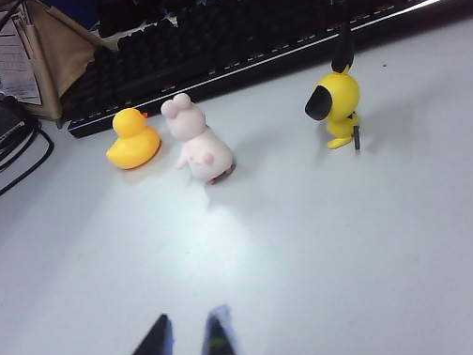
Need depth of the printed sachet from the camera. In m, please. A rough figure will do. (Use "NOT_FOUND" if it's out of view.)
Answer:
NOT_FOUND
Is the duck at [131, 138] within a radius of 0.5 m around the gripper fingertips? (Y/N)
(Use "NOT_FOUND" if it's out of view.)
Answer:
Y.
